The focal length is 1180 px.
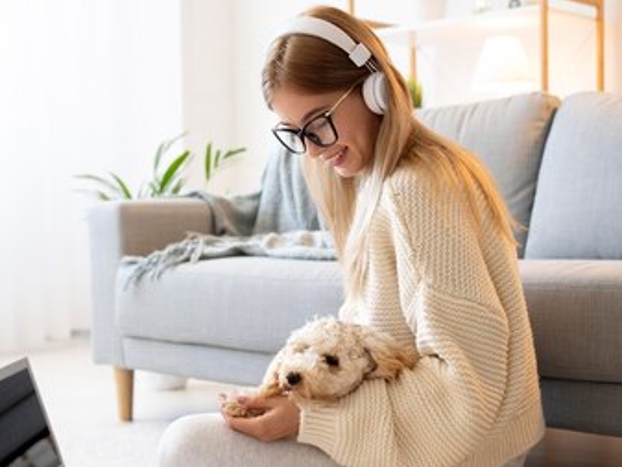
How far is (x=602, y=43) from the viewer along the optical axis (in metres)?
4.20

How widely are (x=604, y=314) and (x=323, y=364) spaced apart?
2.11 feet

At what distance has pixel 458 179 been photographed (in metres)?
1.81

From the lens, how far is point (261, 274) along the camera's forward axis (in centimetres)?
276

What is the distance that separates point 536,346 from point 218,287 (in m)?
0.91

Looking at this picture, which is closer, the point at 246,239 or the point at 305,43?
the point at 305,43

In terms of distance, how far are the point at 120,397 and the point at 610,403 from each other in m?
1.46

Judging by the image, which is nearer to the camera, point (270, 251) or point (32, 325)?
point (270, 251)

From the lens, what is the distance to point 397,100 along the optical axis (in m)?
1.82

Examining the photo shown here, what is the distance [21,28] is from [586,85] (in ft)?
7.24

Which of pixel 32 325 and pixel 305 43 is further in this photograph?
pixel 32 325

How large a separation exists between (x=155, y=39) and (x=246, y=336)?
276 centimetres

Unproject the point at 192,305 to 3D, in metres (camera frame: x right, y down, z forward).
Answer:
(-0.29, 0.18, 2.90)

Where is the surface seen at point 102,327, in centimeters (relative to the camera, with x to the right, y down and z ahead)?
(-58, 26, 323)

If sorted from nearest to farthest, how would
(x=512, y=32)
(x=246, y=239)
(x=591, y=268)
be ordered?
(x=591, y=268) < (x=246, y=239) < (x=512, y=32)

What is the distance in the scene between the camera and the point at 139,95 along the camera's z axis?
5.28 m

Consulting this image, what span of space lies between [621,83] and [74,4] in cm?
223

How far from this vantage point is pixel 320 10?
6.08 ft

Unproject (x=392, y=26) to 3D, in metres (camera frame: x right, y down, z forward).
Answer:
(0.31, -0.78, 4.52)

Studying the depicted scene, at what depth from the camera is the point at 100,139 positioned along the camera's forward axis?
501cm

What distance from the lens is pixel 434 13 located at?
174 inches

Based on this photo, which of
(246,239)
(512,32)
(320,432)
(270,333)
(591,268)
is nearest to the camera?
(320,432)

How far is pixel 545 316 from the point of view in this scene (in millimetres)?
2194
